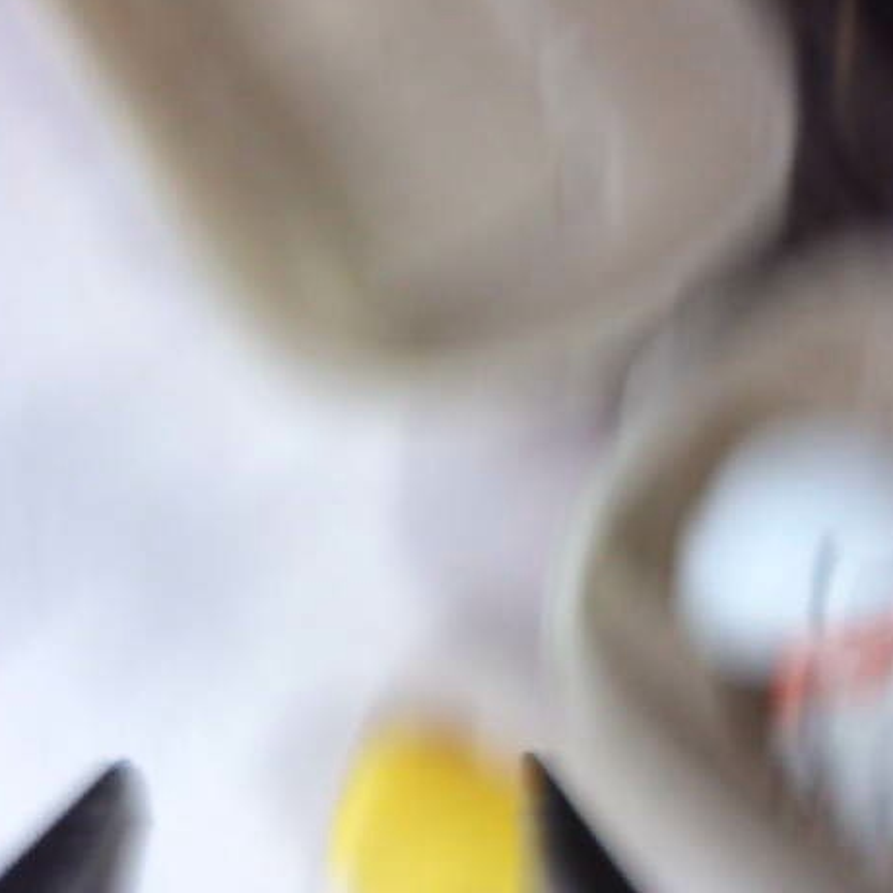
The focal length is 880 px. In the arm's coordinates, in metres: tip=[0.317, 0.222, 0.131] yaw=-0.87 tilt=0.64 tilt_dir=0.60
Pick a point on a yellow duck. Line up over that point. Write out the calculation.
Yellow duck: pixel (420, 814)
Where the gripper would land: (351, 629)
Error right in the picture ≈ 0.015 m
Error up in the picture ≈ -0.036 m
Picture right, in the arm's axes = (cos(yaw), sin(yaw)) = (cos(-0.87), sin(-0.87)) = (0.645, -0.764)
Picture up, in the arm's axes = (-sin(yaw), cos(yaw)) = (0.764, 0.645)
Move = error right × picture right + error up × picture up = 0.015 × (0.645, -0.764) + (-0.036) × (0.764, 0.645) = (-0.018, -0.035) m
Target = tip + move = (0.317, 0.222) + (-0.018, -0.035) = (0.299, 0.187) m
Distance to move = √((-0.018)² + (-0.035)²) = 0.039 m
Lined up before moving (within 0.02 m)? 0.039 ≥ 0.02, so no
